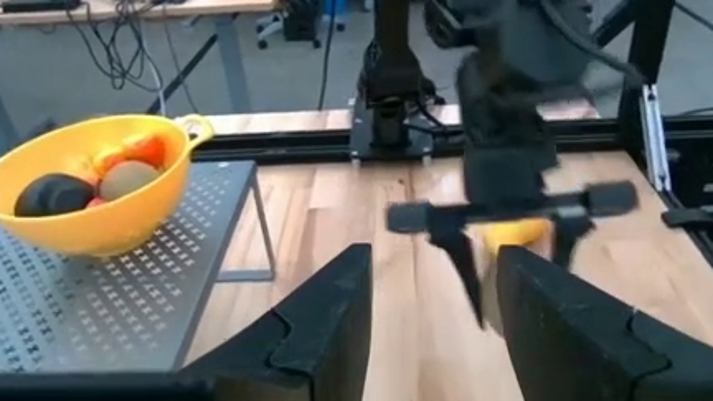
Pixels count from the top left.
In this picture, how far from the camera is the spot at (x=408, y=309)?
The camera is 57.1 centimetres from the spot at (x=408, y=309).
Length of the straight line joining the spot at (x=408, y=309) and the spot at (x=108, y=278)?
Best guess: 29.3 centimetres.
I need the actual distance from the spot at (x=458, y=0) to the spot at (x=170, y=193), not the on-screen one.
Roughly 26.3 centimetres.
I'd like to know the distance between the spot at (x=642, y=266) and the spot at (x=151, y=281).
It comes to 51.1 centimetres.
